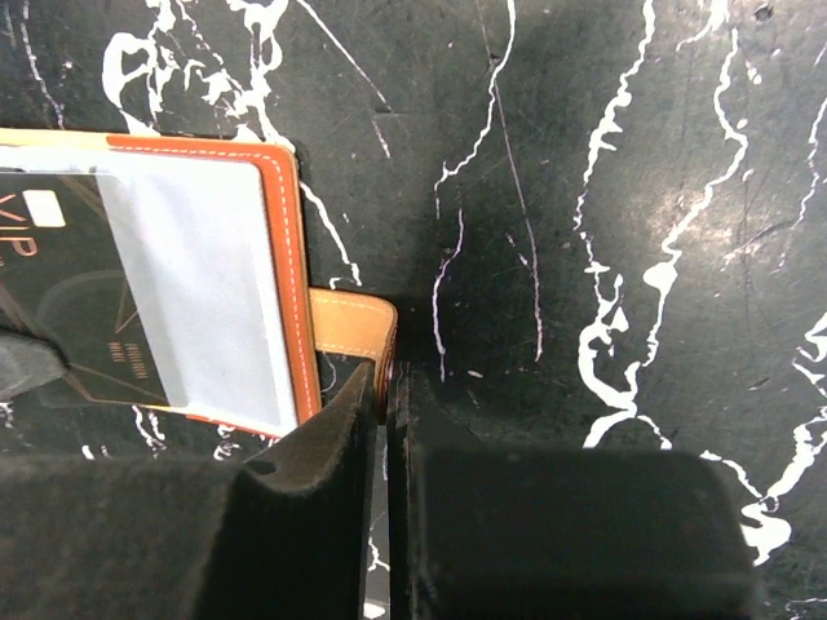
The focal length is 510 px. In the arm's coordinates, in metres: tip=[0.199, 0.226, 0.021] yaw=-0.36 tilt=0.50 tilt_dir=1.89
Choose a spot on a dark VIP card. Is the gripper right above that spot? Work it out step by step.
Dark VIP card: pixel (65, 287)
Going straight down, the gripper lands at: (396, 357)
Error right in the image ≈ -0.106 m
Error up in the image ≈ 0.015 m
Image right, in the arm's axes = (cos(yaw), sin(yaw)) = (cos(-0.36), sin(-0.36)) = (0.936, -0.352)
Image up, in the arm's axes = (-sin(yaw), cos(yaw)) = (0.352, 0.936)
Move = error right · image right + error up · image up = -0.106 · (0.936, -0.352) + 0.015 · (0.352, 0.936) = (-0.094, 0.051) m
New position = tip + move = (0.199, 0.226) + (-0.094, 0.051) = (0.105, 0.277) m
Distance to move = √((-0.094)² + 0.051²) = 0.107 m
Lined up (within 0.02 m)? 0.107 ≥ 0.02, so no
